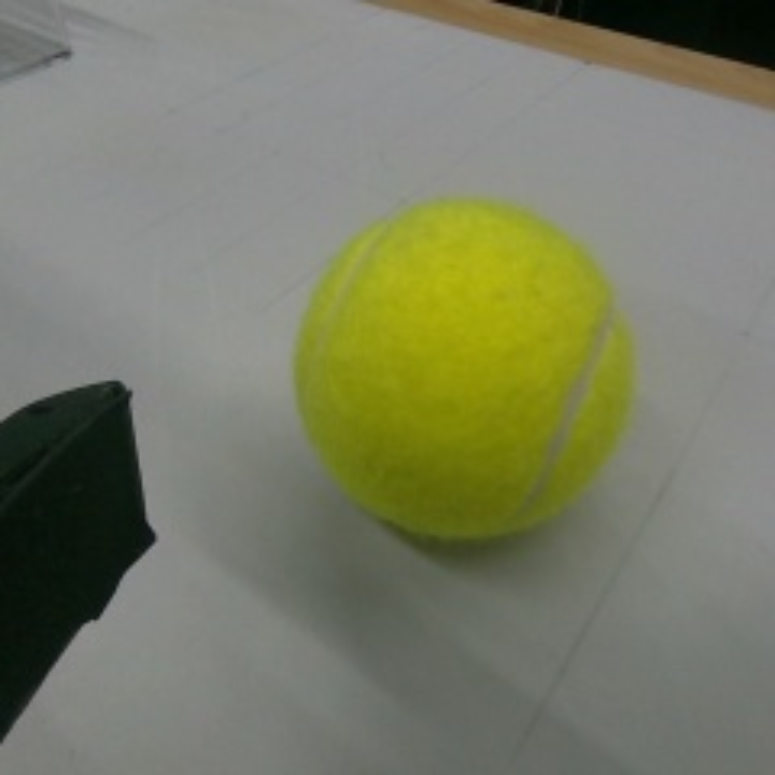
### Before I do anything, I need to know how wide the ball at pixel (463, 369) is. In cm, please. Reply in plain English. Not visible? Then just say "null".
The ball at pixel (463, 369) has a width of 5.9cm.

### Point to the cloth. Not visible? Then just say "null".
null

